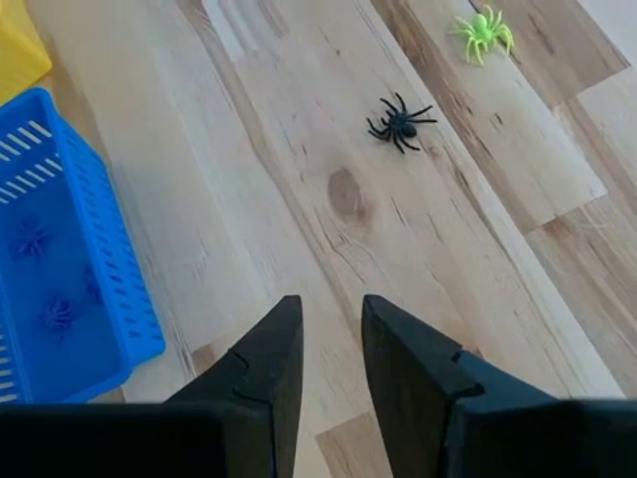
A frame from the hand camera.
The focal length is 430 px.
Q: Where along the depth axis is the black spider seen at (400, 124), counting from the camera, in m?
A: 0.231 metres
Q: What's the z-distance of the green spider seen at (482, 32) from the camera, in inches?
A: 9.2 inches
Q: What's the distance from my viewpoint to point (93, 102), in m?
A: 0.269 metres
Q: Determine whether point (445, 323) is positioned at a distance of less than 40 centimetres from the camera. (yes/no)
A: yes
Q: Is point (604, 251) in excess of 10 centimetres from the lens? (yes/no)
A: yes
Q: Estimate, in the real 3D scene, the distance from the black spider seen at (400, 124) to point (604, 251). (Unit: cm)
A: 11.4 centimetres
